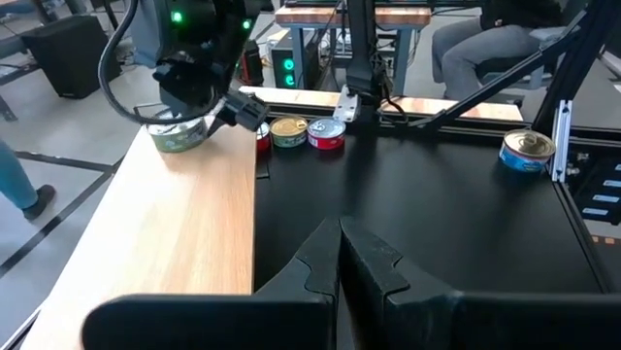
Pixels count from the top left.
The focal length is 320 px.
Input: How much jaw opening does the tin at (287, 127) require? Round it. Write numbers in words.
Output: Eight centimetres
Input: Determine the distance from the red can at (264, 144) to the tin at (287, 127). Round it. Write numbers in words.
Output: Seven centimetres
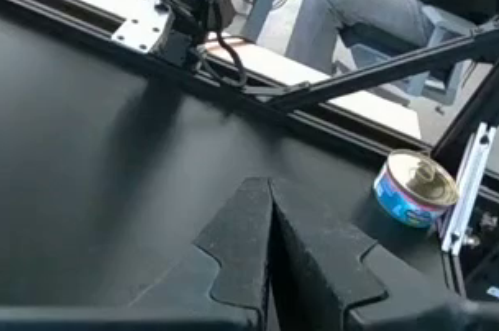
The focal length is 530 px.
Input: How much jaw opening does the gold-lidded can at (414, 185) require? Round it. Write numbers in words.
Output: Eight centimetres
